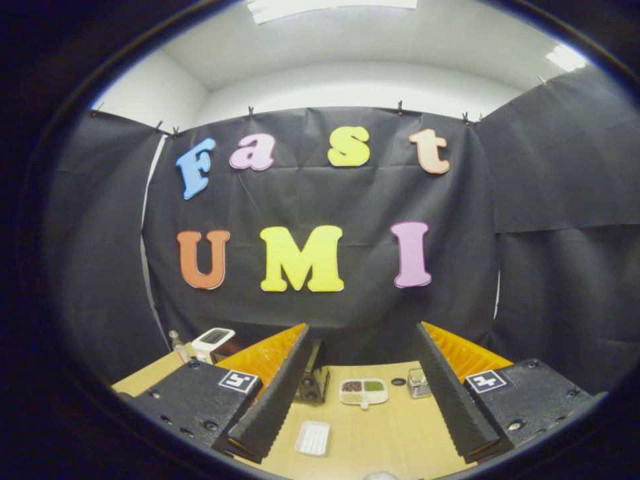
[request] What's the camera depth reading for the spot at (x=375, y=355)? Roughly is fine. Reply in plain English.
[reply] Roughly 79 centimeters.
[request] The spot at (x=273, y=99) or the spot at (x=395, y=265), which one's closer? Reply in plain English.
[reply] Pretty sure it's the spot at (x=395, y=265).
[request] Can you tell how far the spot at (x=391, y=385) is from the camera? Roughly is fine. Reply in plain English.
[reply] It's roughly 55 centimeters from the lens.
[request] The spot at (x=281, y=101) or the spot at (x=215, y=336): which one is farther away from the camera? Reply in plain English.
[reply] The spot at (x=281, y=101) is further.
